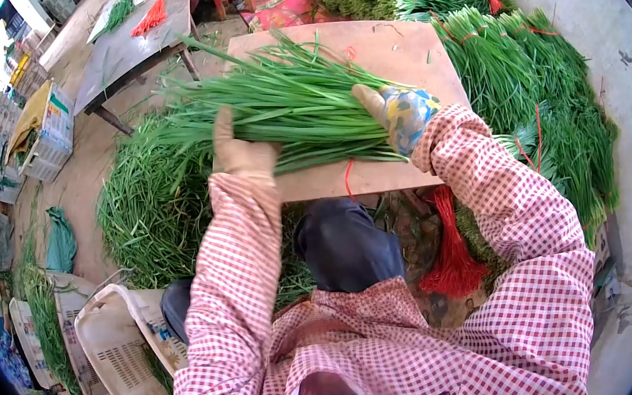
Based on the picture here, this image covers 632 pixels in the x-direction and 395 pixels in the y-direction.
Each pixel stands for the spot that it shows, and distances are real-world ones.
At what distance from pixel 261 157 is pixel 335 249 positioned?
18.4 centimetres

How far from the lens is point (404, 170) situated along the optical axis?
0.45 m

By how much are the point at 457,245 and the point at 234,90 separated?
0.79 metres

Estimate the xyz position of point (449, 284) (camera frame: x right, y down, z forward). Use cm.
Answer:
(44.3, 30.1, 69.8)

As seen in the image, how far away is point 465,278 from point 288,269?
0.59 m

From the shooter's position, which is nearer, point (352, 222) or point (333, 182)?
point (352, 222)

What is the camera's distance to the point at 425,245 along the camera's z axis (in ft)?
2.57

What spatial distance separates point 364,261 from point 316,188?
0.16 metres

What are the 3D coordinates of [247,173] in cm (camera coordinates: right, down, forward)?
(-9.3, -3.1, 32.3)

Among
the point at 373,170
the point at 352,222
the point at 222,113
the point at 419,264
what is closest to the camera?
the point at 222,113

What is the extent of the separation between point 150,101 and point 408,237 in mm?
1415

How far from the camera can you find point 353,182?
1.492 feet

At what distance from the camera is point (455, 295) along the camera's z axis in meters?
0.70

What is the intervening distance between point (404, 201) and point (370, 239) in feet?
1.64

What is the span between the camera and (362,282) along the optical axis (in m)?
0.38

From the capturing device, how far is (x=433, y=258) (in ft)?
2.53

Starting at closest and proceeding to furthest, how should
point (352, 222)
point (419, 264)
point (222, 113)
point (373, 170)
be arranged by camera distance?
point (222, 113), point (352, 222), point (373, 170), point (419, 264)

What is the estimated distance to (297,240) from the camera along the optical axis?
46.5cm

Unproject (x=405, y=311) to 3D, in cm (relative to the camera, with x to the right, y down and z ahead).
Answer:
(14.8, 19.4, 36.0)

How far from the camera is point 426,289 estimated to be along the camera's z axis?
739 millimetres

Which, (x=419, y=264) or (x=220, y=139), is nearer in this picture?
(x=220, y=139)

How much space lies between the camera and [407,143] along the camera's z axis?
0.909 ft
